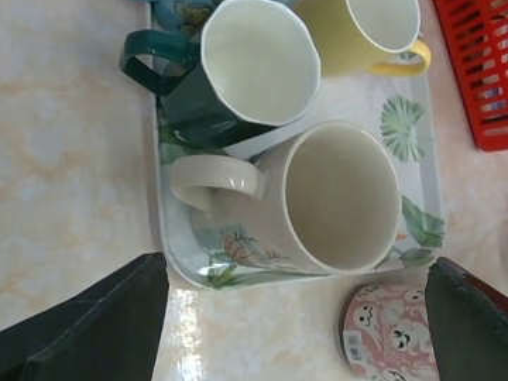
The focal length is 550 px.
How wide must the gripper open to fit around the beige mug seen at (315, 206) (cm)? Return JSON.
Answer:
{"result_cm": 7.5}
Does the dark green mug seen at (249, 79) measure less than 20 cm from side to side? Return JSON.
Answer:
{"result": true}
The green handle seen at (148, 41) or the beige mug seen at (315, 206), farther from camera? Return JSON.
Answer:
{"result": "beige mug"}
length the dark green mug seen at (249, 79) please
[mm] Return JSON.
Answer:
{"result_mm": 110}
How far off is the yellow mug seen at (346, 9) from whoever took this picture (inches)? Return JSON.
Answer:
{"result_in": 15.6}
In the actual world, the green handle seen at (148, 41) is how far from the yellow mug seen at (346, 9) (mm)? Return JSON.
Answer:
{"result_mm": 154}
